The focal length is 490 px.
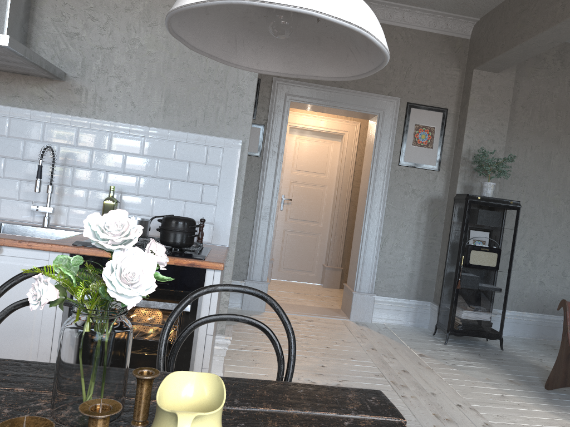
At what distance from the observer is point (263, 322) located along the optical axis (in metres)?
4.68

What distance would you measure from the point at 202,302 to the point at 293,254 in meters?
4.80

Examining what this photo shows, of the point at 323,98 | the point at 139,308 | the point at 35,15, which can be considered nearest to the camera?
the point at 139,308

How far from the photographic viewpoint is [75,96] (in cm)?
295

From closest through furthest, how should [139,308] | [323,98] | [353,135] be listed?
[139,308], [323,98], [353,135]

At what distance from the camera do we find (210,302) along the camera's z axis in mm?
2365

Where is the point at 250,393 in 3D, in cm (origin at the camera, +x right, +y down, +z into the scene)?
(-13, 43, 117)

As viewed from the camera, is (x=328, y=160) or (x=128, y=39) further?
(x=328, y=160)

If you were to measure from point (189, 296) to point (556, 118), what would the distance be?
5.22 m

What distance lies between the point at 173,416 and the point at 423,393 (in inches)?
118

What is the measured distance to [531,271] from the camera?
5488 mm

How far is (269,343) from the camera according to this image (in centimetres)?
403

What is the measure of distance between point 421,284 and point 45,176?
3.83 meters

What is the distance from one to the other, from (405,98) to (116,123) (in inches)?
127

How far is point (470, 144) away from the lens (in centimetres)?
513

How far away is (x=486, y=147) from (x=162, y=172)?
11.6 feet

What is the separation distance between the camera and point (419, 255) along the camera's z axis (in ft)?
17.4

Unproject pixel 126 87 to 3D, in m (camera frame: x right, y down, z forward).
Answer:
(-1.09, -0.76, 2.98)

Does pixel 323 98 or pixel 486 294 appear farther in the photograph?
pixel 323 98

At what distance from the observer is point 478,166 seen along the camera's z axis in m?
5.04

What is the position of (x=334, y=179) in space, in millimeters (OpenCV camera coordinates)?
(415, -490, 7170)

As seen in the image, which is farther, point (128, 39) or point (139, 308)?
point (128, 39)

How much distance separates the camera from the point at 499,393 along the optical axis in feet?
11.7
